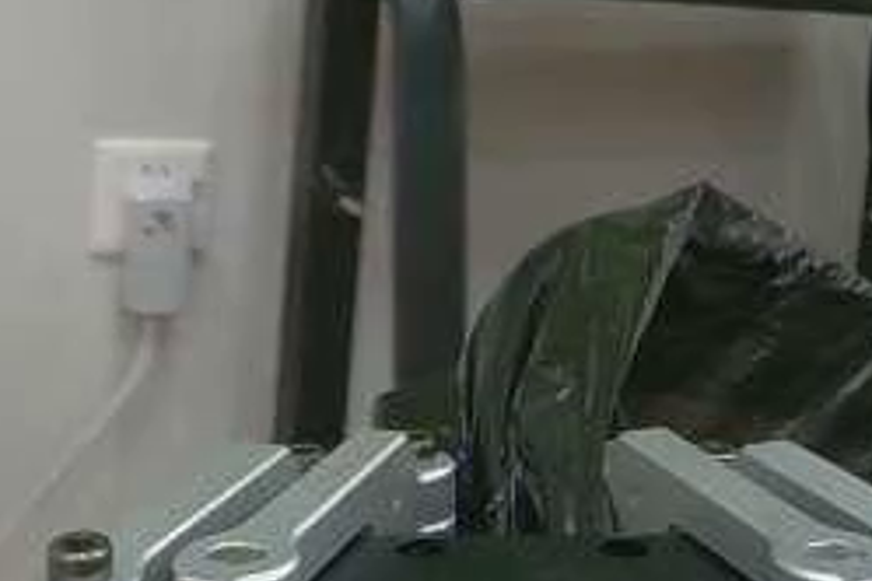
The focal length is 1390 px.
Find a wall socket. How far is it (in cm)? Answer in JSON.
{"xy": [131, 166], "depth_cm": 99.3}
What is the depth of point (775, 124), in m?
1.236
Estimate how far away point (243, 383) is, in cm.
105.7
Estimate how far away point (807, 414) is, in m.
0.291
